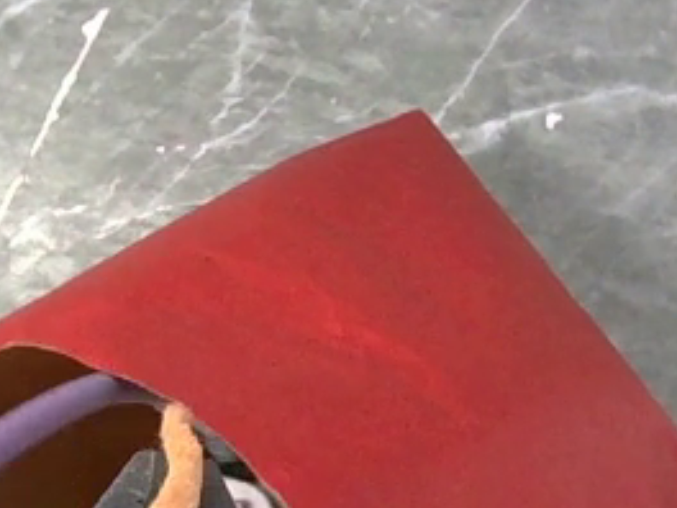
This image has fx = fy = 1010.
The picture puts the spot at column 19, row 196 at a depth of 0.551 meters.
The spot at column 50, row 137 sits 0.562 meters from the camera.
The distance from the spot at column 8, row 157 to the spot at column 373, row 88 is 0.206 meters.
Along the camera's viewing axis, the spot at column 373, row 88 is 0.564 meters out.
